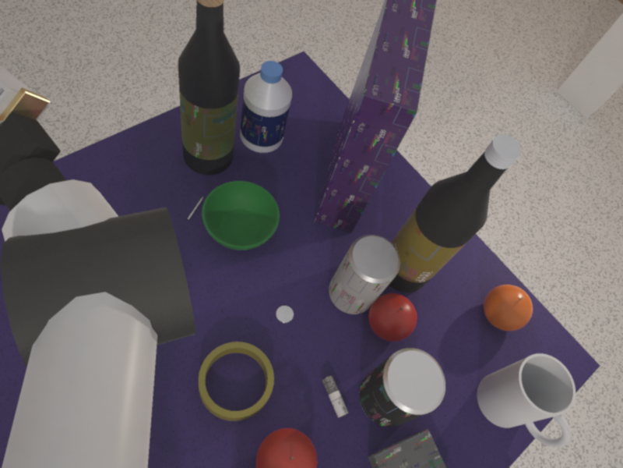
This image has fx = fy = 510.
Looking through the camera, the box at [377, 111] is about 0.551 metres away.
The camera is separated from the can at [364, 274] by 0.614 metres.
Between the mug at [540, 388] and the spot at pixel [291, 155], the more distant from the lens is the spot at pixel [291, 155].
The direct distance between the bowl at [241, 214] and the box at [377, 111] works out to 0.288 metres.
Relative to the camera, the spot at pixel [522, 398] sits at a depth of 0.600 metres.
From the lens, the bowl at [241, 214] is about 0.755 metres away.
